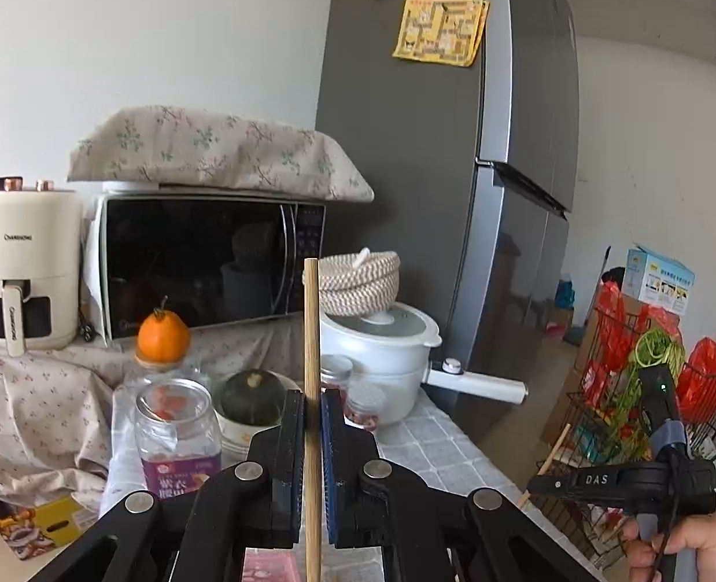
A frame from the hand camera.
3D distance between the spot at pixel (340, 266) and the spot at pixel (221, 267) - 0.222 metres.
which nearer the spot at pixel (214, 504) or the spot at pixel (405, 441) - The spot at pixel (214, 504).
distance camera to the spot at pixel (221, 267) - 0.625 metres.
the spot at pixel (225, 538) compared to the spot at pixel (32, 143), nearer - The spot at pixel (225, 538).
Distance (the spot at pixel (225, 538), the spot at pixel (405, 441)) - 0.593 metres.
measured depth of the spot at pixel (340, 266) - 0.617 metres.
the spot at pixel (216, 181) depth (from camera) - 0.549 metres.
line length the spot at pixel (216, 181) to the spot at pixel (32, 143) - 0.516 metres.
